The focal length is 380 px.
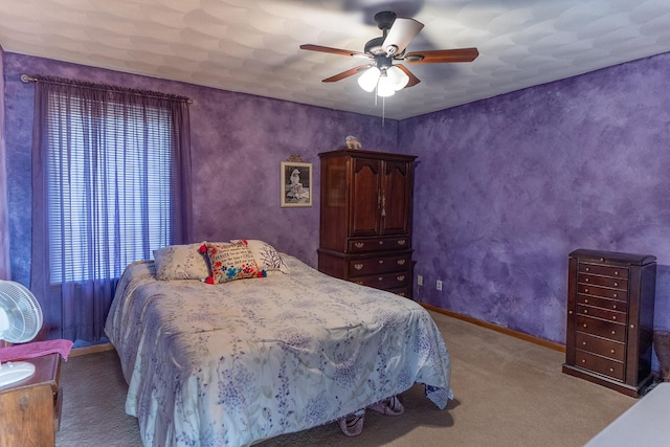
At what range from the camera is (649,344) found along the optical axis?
279 centimetres

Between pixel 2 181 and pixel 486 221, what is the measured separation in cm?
421

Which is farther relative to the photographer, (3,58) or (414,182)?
(414,182)

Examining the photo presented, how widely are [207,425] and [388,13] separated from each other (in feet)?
7.32

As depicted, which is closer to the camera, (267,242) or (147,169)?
(147,169)

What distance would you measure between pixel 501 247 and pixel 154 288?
322cm

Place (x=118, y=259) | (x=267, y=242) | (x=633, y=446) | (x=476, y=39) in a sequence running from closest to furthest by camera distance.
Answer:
1. (x=633, y=446)
2. (x=476, y=39)
3. (x=118, y=259)
4. (x=267, y=242)

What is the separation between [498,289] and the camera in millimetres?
3938

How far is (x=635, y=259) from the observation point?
2.66 m

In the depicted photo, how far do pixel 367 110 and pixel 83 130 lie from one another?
2878 mm

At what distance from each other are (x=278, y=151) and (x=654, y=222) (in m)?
3.32

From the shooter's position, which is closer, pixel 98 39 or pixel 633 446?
pixel 633 446

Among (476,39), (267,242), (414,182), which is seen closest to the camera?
(476,39)

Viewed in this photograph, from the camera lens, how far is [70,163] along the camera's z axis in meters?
3.01

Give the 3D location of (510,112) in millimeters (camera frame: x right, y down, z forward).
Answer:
(1735, -1098, 3770)

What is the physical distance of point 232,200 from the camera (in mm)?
3809

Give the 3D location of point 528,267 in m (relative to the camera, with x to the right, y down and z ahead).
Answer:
(1.86, 0.42, 3.67)

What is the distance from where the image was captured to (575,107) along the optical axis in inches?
129

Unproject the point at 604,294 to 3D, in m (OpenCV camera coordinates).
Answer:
(1.98, 0.52, 2.80)

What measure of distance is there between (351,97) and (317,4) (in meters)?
1.91

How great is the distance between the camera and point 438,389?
2.34 m

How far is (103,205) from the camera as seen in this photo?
315 cm

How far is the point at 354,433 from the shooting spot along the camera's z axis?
2.14m
